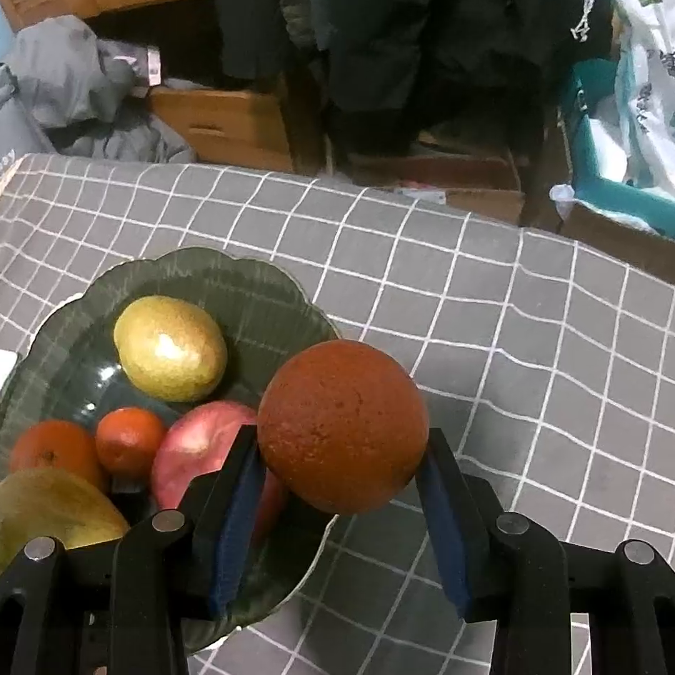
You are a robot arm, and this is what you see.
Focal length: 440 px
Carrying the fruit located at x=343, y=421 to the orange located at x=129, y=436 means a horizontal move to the left in the frame.
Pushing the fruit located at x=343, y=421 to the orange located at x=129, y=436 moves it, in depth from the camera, farther
